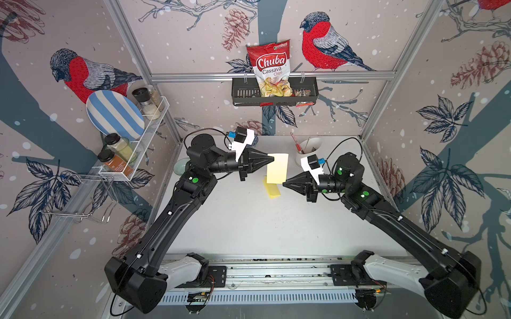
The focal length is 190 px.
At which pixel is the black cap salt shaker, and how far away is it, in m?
(151, 113), 0.847 m
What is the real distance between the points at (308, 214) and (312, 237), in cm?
11.2
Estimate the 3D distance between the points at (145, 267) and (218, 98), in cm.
87.8
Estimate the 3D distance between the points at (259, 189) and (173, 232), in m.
0.590
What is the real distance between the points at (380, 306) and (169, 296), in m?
0.760
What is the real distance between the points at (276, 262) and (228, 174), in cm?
47.5
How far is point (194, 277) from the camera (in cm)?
62.3
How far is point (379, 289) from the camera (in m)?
0.713
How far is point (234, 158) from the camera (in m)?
0.537
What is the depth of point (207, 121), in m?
1.203
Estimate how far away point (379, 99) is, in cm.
106.0
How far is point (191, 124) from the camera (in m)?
1.209
